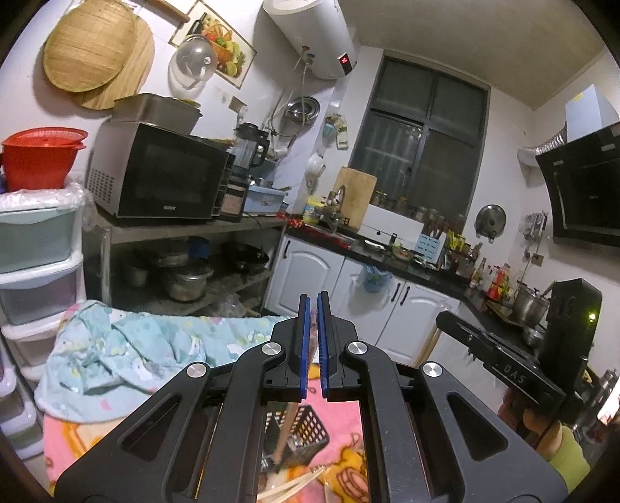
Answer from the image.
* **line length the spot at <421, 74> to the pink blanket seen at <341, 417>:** 2.71 meters
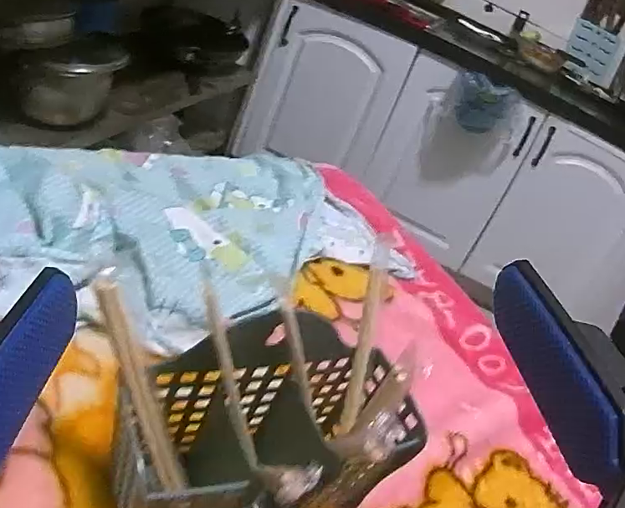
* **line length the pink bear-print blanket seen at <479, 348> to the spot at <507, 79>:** 0.97 meters
